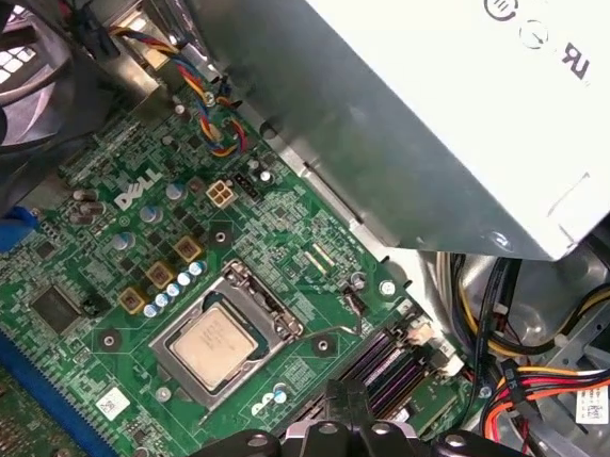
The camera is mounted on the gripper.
Operator: Tell me whether the green motherboard seen at x=106, y=271 is closer to the camera than the surface at x=257, y=27.
Robot: No
Operator: Tell me whether the surface at x=403, y=23 is closer to the camera than the surface at x=1, y=245.
Robot: Yes
Operator: Tell me whether the surface at x=365, y=167 is closer to the camera than the surface at x=358, y=331.
Robot: Yes
Operator: What's the distance from my viewpoint to the cpu seen at x=213, y=346 (inches)?
Robot: 8.2 in
Operator: What is the depth value of the surface at x=512, y=332 (inches)?
Robot: 8.6 in
Operator: Please tell me the depth of the surface at x=124, y=192 as seen from the camera. I need it in inches.
Robot: 8.5 in
